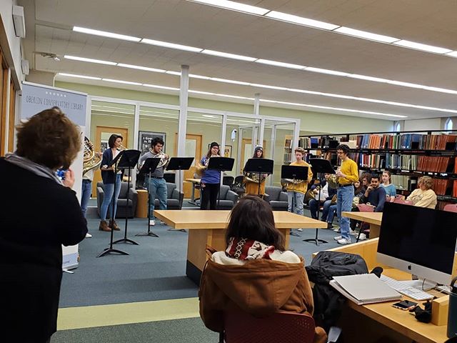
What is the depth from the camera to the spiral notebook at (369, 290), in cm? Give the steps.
Edges: (329, 283), (401, 298)
Physical span parallel to the image plane ≈ 34.1 cm
Apparent span = √((401 - 329)² + (298 - 283)²) = 74 px
Focal length ≈ 410 px
Depth = focal length · physical span / apparent span = 410 · 34.1 / 74 = 188.9 cm
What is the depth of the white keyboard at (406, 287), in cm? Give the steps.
Edges: (381, 275), (428, 299)
Physical span parallel to the image plane ≈ 26.8 cm
Apparent span = √((428 - 381)² + (299 - 275)²) = 53 px
Depth = focal length · physical span / apparent span = 410 · 26.8 / 53 = 207.3 cm
